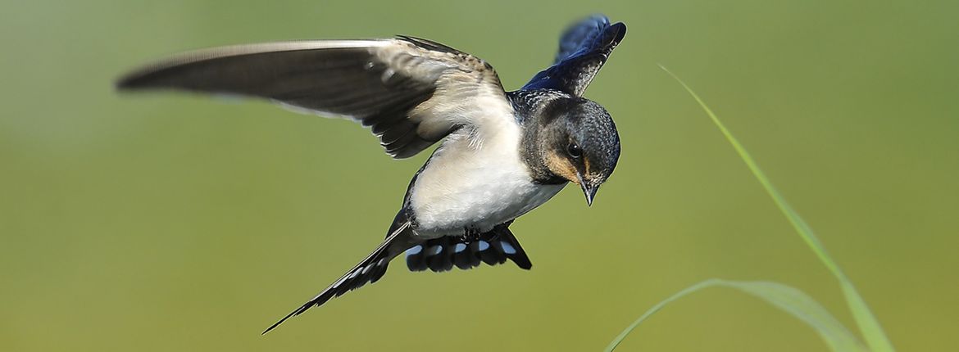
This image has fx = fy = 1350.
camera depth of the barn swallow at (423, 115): 42.1 cm.
